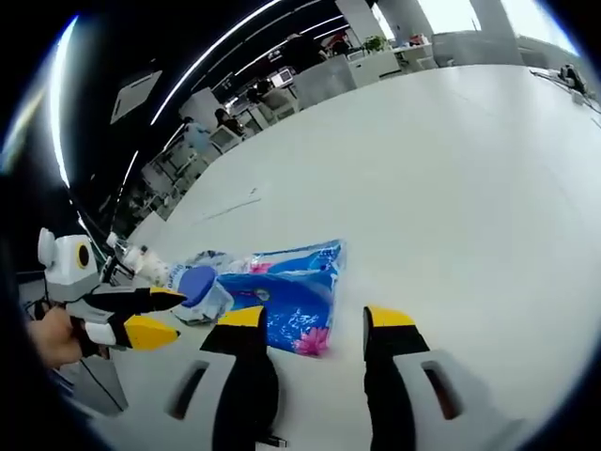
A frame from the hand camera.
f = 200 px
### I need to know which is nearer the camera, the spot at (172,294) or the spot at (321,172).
the spot at (172,294)

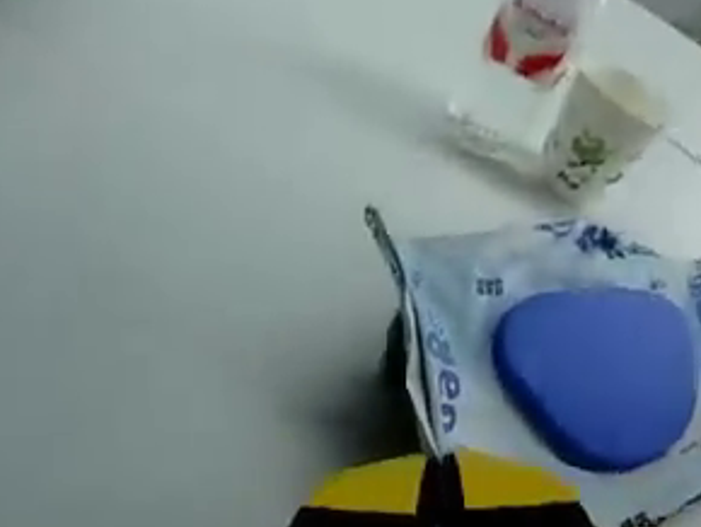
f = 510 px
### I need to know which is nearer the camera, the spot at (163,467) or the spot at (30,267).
the spot at (163,467)

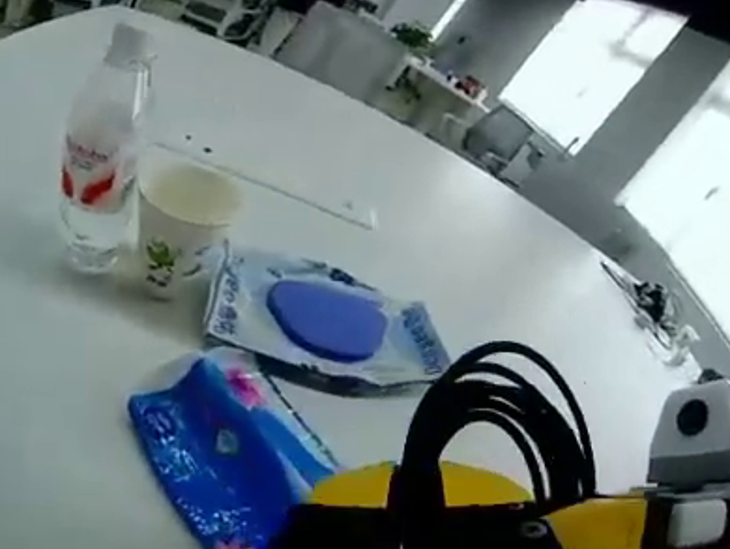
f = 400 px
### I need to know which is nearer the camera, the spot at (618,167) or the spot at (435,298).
the spot at (435,298)

